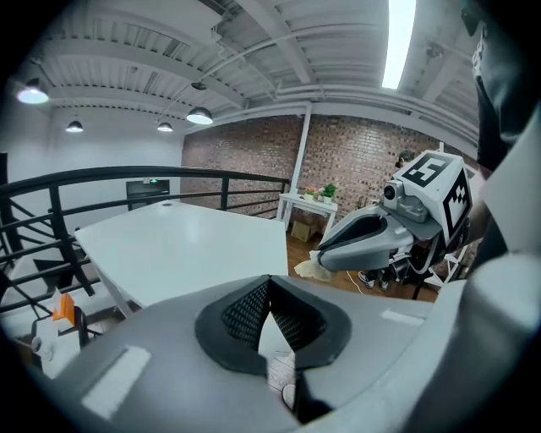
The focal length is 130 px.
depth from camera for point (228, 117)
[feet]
9.9
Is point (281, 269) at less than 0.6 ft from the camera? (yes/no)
no
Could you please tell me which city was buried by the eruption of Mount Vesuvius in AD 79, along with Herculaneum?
The city was Pompeii.
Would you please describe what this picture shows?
A fisheye view from a gripper shows a white table, a black railing, a brick wall, hanging lamps and a second gripper with black-and-white markers on it.
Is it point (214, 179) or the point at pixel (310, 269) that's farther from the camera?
point (214, 179)
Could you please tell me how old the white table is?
I can't tell the table's age from the photo.
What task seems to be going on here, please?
It's unclear; two grippers are in view, apparently holding nothing.
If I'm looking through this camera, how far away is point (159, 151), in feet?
12.3
